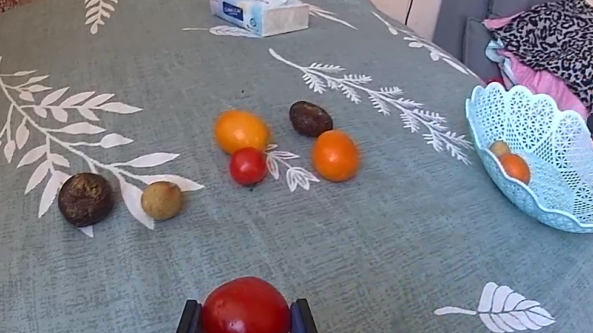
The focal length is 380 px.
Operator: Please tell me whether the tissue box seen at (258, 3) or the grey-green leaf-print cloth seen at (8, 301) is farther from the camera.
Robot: The tissue box
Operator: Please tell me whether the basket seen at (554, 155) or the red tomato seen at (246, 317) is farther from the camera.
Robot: The basket
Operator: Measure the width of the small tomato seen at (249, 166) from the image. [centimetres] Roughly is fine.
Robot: 3 cm
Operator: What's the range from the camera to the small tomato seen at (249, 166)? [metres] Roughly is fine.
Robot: 0.27 m
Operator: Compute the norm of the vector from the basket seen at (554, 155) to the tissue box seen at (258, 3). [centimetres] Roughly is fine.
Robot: 43 cm
